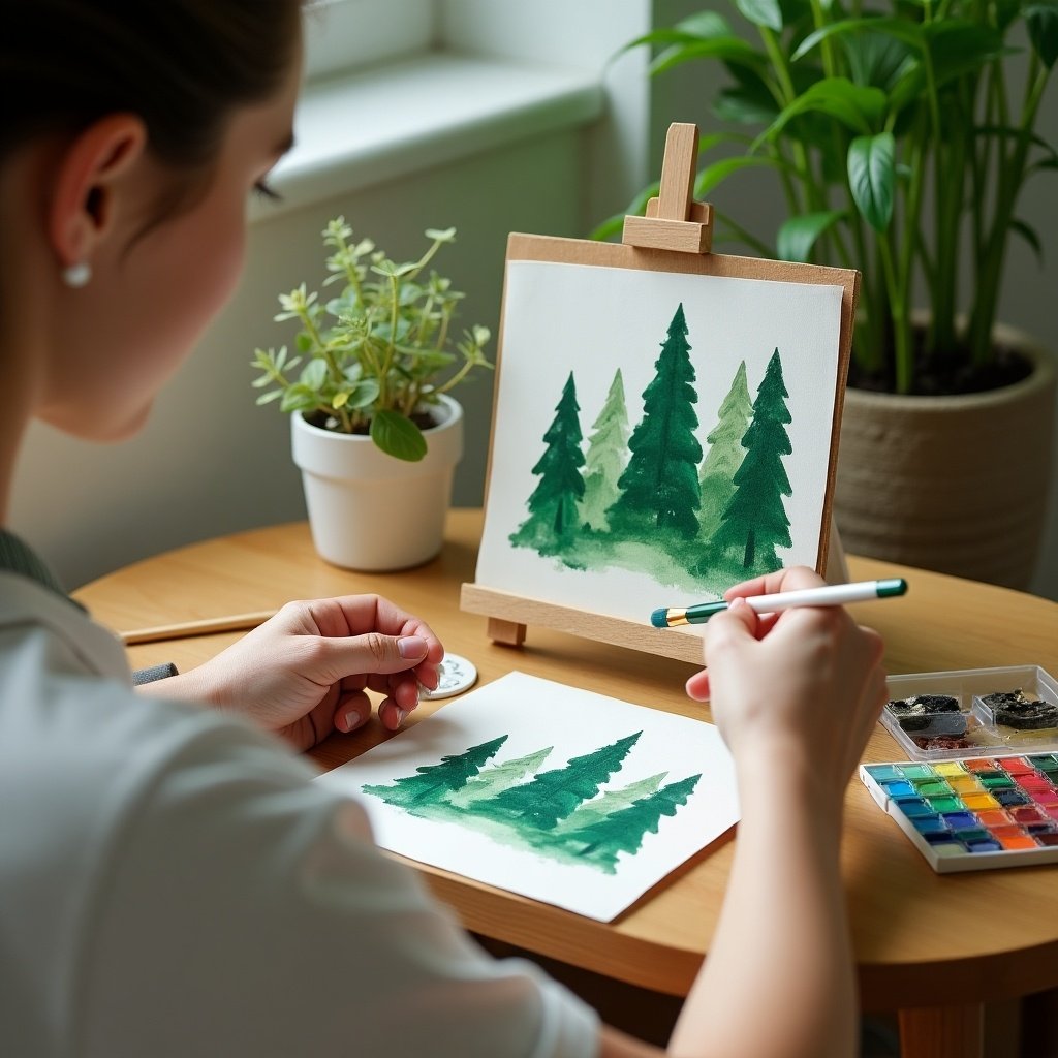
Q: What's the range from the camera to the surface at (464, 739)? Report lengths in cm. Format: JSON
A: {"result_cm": 133}
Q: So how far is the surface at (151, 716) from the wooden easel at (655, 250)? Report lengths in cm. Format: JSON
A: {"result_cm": 55}
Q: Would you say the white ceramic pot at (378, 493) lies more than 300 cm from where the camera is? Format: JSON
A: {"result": false}
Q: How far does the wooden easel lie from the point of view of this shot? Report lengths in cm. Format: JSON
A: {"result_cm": 138}
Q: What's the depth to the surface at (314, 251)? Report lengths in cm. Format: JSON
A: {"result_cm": 177}
